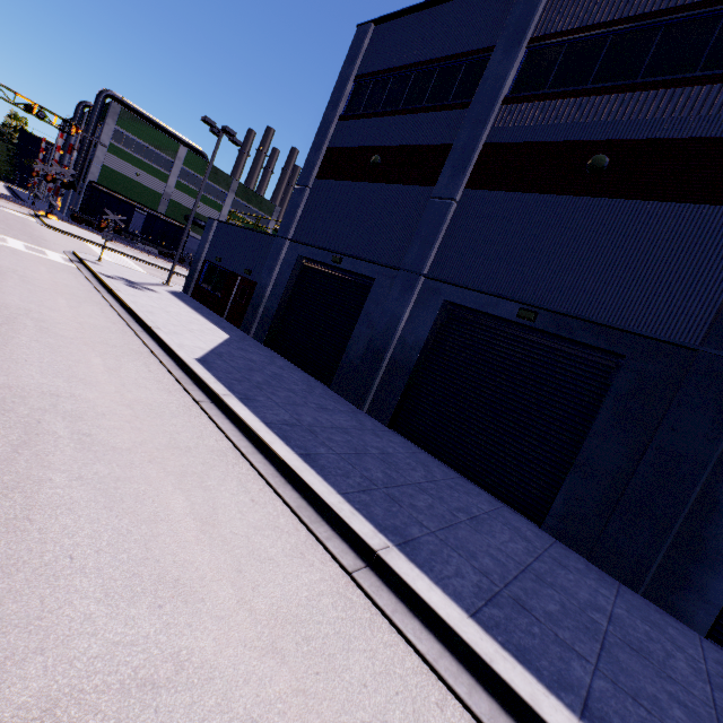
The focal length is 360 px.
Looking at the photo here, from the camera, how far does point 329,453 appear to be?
7461 millimetres

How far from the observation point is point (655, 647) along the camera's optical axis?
5457 millimetres

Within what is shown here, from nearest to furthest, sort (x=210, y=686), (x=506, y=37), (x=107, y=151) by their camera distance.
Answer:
(x=210, y=686), (x=506, y=37), (x=107, y=151)

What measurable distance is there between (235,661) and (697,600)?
839cm

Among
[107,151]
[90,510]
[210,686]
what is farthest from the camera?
[107,151]

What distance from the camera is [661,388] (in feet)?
24.9

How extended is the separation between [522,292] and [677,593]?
712cm

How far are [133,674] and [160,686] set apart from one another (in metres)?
0.21

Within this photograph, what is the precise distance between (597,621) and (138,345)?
1158 cm

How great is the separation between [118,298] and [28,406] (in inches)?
398

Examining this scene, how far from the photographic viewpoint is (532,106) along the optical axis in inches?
416

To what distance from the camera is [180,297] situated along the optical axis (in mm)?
20031

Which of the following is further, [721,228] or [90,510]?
[721,228]

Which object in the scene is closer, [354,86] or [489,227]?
[489,227]

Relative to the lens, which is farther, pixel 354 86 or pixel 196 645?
pixel 354 86

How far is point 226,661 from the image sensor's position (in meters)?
3.00

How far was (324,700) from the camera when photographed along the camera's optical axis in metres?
3.02

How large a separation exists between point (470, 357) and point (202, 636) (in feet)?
30.2

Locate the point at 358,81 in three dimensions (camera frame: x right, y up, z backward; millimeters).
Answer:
(-125, 12387, -16016)

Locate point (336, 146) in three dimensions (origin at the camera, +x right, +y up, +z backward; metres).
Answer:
(-1.13, 9.58, -16.09)

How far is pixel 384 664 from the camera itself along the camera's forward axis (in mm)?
3586

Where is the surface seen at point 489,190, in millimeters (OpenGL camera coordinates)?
(3882, 5182, -10945)

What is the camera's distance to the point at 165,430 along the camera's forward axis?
616cm
